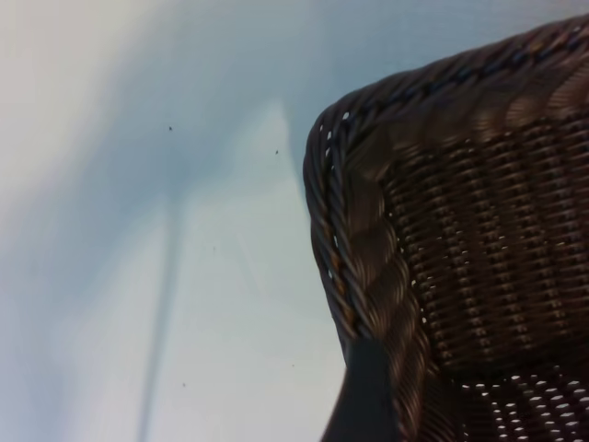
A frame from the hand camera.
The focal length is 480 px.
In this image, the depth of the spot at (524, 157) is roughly 209 millimeters.
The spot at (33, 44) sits 233 millimeters from the camera.
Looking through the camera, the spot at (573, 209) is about 209 millimeters away.
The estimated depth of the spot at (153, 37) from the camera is 225 millimeters.
